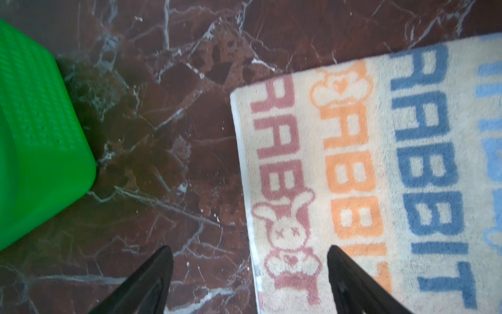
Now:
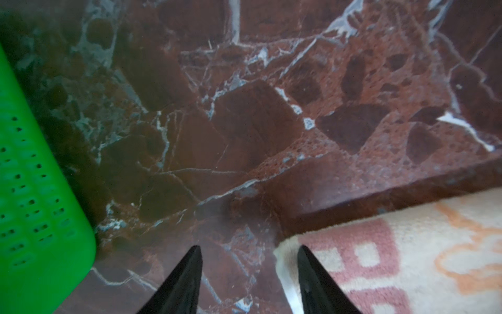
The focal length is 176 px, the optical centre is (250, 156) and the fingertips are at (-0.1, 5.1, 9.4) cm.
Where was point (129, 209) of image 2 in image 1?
[117, 143]
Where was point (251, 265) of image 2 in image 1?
[184, 159]
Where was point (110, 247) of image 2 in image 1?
[104, 173]
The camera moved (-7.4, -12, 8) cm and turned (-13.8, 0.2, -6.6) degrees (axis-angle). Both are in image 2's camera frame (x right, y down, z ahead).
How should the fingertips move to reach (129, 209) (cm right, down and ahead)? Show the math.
In image 1: (117, 143)
Lens distortion: small
With the camera's turn undone = (117, 143) rotated by (13.8, -0.2, 6.6) degrees = (113, 82)
Shift in y = 82 - 209 = -127 px
Pixels from centre = 82 - 156 = -74 px
Depth = (focal length * move down - pixels from centre * move ahead) / shift = (176 * (-12) - (-74) * 8) / (-127) = (-2112 - (-592)) / (-127) = -1520 / (-127) = 12.0 cm
Right of the camera ≈ -8.2 cm
Down from the camera ≈ 3.4 cm
Offset = (right, down, depth) - fingertips = (-8.2, 3.4, 12.0) - (-0.1, 5.1, 9.4) = (-8.1, -1.7, 2.6) cm
If I closed now, would that point be between the fingertips? no
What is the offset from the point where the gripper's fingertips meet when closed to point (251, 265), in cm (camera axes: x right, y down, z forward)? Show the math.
In image 1: (184, 159)
Lens distortion: small
With the camera's turn undone = (184, 159) rotated by (13.8, -0.2, 6.6) degrees = (184, 108)
Shift in y = 108 - 265 = -157 px
Pixels from centre = 108 - 156 = -48 px
Depth = (focal length * move down - pixels from centre * move ahead) / shift = (176 * (-12) - (-48) * 8) / (-157) = (-2112 - (-384)) / (-157) = -1728 / (-157) = 11.0 cm
Right of the camera ≈ 0.1 cm
Down from the camera ≈ 6.4 cm
Offset = (right, down, depth) - fingertips = (0.1, 6.4, 11.0) - (-0.1, 5.1, 9.4) = (0.2, 1.3, 1.6) cm
If I closed now, would that point be between the fingertips? no
